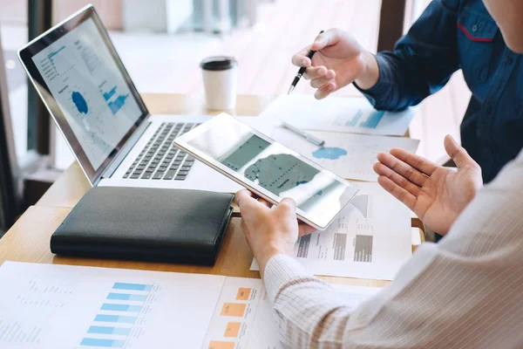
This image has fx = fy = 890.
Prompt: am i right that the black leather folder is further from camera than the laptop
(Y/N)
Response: N

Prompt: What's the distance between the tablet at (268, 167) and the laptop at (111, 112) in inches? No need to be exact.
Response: 12 inches

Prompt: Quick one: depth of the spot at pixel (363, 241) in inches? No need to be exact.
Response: 47 inches

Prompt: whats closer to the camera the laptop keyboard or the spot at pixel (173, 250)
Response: the spot at pixel (173, 250)

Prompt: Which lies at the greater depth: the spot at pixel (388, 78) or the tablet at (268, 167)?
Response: the spot at pixel (388, 78)

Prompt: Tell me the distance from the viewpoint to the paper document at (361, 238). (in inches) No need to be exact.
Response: 47 inches

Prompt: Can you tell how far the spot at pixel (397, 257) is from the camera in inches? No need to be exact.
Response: 45 inches

